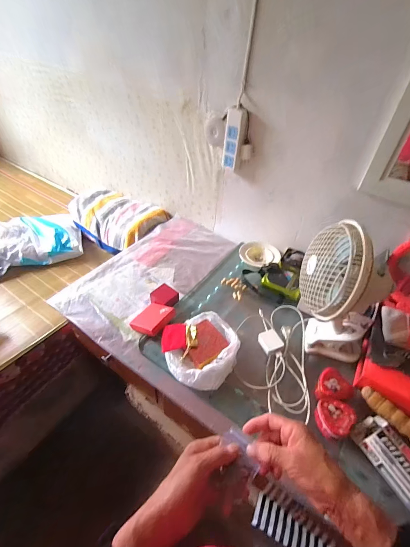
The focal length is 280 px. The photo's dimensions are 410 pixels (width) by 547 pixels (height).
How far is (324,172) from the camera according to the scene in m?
0.78

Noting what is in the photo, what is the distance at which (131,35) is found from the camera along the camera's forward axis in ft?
2.93

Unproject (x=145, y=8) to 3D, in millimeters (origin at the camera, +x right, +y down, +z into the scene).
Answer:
(-175, -780, 824)

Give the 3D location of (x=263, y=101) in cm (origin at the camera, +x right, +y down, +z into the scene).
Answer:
(15.8, -46.6, 75.8)

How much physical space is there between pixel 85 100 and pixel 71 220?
50.5cm

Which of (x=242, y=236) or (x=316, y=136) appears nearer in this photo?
(x=316, y=136)

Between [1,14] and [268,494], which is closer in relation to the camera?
[268,494]

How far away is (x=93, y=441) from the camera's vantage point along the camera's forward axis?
51.88 inches

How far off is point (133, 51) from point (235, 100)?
411mm

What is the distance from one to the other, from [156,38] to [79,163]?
0.77 metres

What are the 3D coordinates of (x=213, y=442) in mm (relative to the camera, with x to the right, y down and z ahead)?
(11, 226, 375)

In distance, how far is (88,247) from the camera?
1.22m

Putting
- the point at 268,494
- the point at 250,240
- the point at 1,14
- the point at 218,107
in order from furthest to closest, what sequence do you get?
1. the point at 1,14
2. the point at 250,240
3. the point at 218,107
4. the point at 268,494

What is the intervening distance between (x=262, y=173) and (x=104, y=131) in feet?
2.49

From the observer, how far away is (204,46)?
78.0 cm

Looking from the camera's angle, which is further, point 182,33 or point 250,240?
point 250,240

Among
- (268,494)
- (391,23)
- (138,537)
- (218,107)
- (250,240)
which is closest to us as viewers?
(138,537)

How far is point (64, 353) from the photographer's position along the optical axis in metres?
0.97

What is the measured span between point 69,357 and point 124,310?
0.39m

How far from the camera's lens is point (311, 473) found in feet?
1.01

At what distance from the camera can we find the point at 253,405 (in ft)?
2.02

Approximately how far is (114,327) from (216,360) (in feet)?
0.97

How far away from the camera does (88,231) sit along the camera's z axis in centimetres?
122.3
